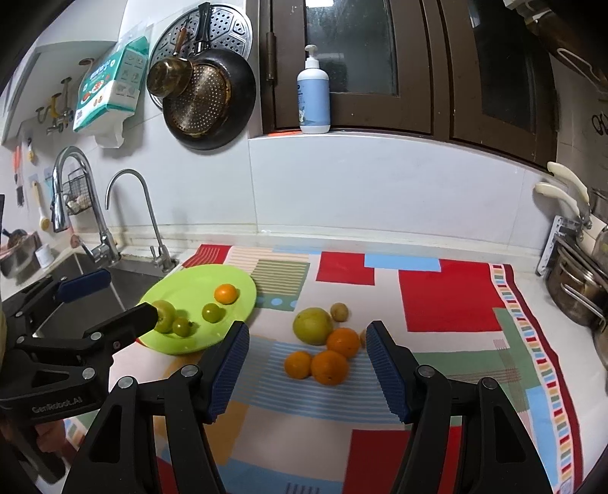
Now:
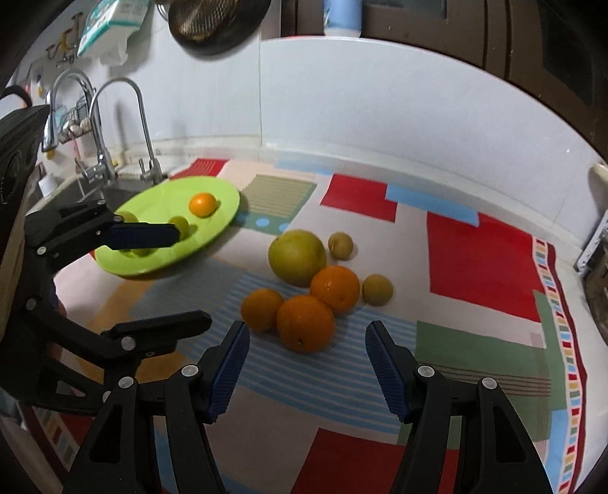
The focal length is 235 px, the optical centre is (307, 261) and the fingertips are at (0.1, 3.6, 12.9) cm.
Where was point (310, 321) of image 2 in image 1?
[333, 364]
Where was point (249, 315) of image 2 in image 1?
[291, 370]
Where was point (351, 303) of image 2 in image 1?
[355, 350]
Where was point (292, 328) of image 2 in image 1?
[322, 372]
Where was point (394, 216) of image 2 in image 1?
[373, 279]
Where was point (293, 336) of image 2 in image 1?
[324, 376]
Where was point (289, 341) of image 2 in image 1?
[322, 380]
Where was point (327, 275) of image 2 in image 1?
[337, 335]
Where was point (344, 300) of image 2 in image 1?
[351, 349]
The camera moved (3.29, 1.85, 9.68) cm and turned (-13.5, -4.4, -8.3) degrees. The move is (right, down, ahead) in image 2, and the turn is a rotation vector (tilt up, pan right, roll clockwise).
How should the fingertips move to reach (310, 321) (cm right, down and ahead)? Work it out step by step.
Match in image 1: (333, 364)
Lens distortion: small
Corrected for the turn = (333, 364) rotated by (13.5, 4.4, 8.3) degrees = (339, 308)
Disparity in x = 339 - 310 = 29 px
Pixels from centre = 339 - 307 = 32 px
Depth = (focal length · move right - pixels from centre · move ahead) / disparity = (235 · 3.29 - 32 · 9.68) / 29 = (773.15 - 309.76) / 29 = 463.39 / 29 = 16.0 cm
Right of the camera = (x - centre x) · depth / focal length = (310 - 307) · 16.0 / 235 = 0.2 cm
Down from the camera = (y - centre y) · depth / focal length = (321 - 261) · 16.0 / 235 = 4.1 cm
Offset = (right, down, depth) - fingertips = (0.2, 4.1, 16.0) - (0.1, 3.6, 12.9) = (0.1, 0.5, 3.1) cm
Between the fingers? no
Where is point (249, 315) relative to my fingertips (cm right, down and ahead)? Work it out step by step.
Match in image 1: (291, 370)
Lens distortion: small
Corrected for the turn = (291, 370) rotated by (13.5, 4.4, 8.3) degrees = (299, 306)
Disparity in x = 299 - 249 = 50 px
Pixels from centre = 299 - 307 = -8 px
Depth = (focal length · move right - pixels from centre · move ahead) / disparity = (235 · 3.29 - (-8) · 9.68) / 50 = (773.15 - (-77.44)) / 50 = 850.59 / 50 = 17.0 cm
Right of the camera ≈ -4.4 cm
Down from the camera ≈ 4.1 cm
Offset = (right, down, depth) - fingertips = (-4.4, 4.1, 17.0) - (0.1, 3.6, 12.9) = (-4.5, 0.5, 4.1) cm
Between the fingers? no
